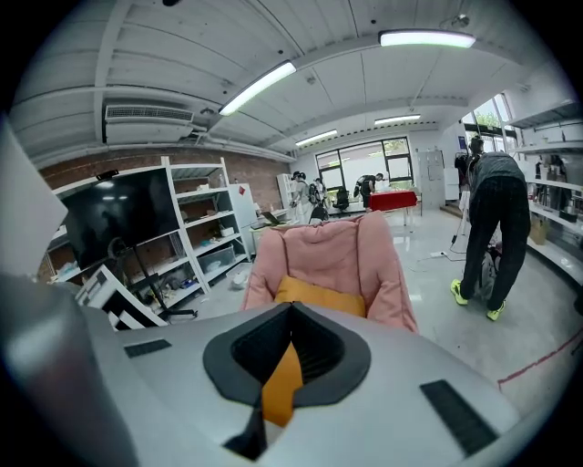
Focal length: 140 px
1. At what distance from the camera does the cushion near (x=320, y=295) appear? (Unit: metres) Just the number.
0.493
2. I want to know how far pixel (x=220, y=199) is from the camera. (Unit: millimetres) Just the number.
2434
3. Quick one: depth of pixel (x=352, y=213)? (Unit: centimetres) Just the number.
462.1
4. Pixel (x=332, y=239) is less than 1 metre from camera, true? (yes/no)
yes
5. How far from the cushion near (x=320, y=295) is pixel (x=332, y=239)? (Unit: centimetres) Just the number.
26.5
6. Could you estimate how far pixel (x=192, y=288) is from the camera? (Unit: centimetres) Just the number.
165.3
